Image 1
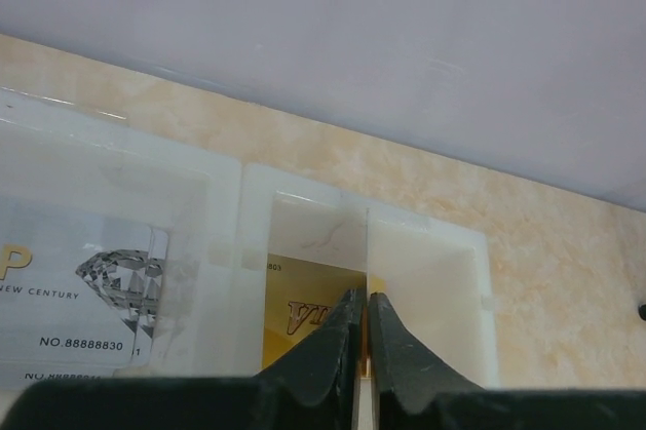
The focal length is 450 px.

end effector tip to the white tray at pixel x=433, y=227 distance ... 6.6 centimetres
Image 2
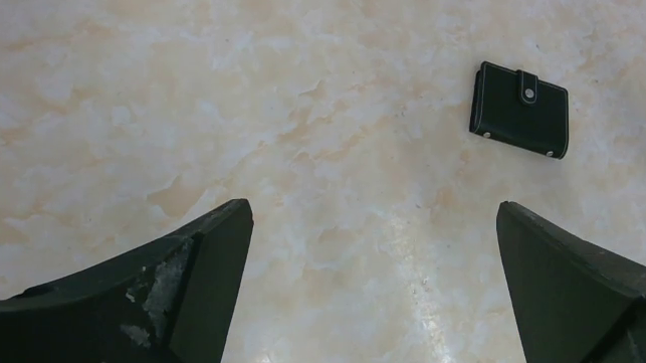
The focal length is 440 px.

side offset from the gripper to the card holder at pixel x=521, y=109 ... Right by 15.2 centimetres
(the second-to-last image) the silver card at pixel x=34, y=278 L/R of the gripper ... Left
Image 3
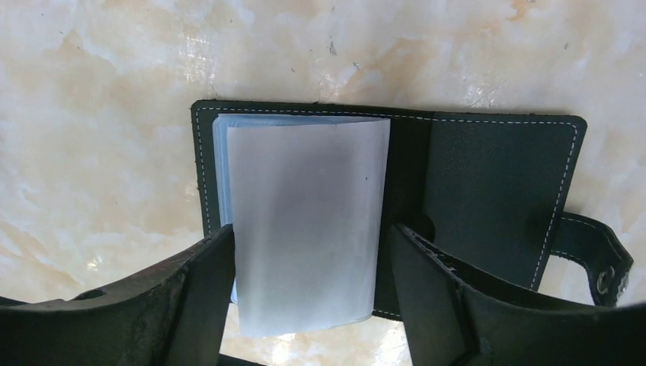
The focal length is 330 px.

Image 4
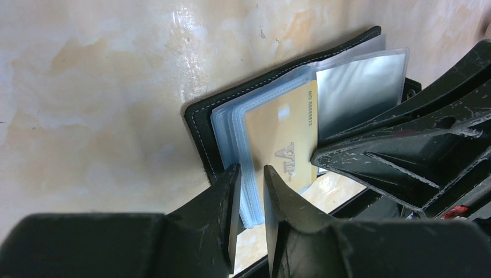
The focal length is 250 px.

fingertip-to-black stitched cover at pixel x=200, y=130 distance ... 4.0 centimetres
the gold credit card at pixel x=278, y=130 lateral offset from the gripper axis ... Right by 1.7 centimetres
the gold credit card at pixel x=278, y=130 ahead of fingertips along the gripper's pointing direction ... 1.9 centimetres
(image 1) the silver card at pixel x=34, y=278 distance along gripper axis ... 0.6 centimetres
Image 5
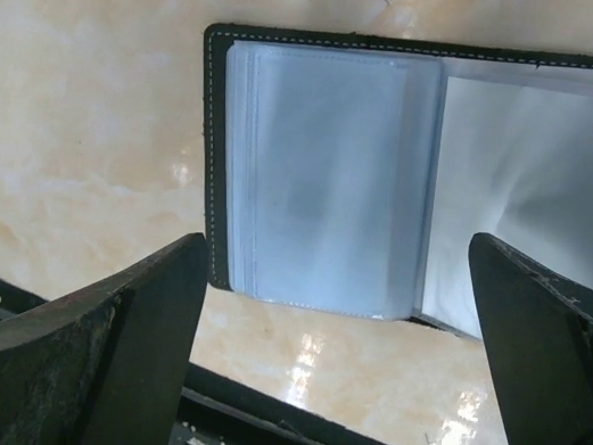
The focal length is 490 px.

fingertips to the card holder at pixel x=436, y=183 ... 4.1 centimetres
